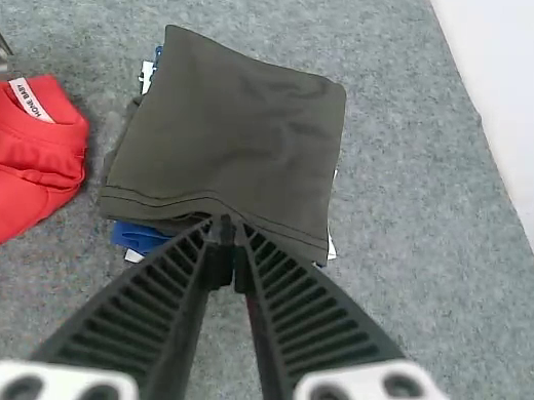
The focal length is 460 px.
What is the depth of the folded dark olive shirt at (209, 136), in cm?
34.0
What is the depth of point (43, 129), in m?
0.309
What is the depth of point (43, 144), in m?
0.308
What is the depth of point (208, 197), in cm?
29.2
